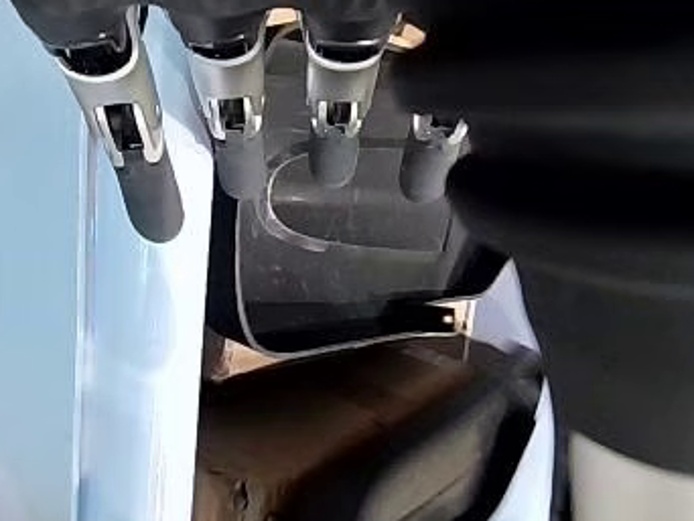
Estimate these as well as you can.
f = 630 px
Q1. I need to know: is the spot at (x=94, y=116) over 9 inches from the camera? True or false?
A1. False

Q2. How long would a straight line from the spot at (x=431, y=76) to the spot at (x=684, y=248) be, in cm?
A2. 2.8 centimetres

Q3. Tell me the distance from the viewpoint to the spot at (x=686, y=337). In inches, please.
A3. 2.3 inches

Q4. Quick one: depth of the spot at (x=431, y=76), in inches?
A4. 2.6 inches

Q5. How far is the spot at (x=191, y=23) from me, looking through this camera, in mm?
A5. 126 millimetres

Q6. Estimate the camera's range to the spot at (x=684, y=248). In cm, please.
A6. 5.4 centimetres

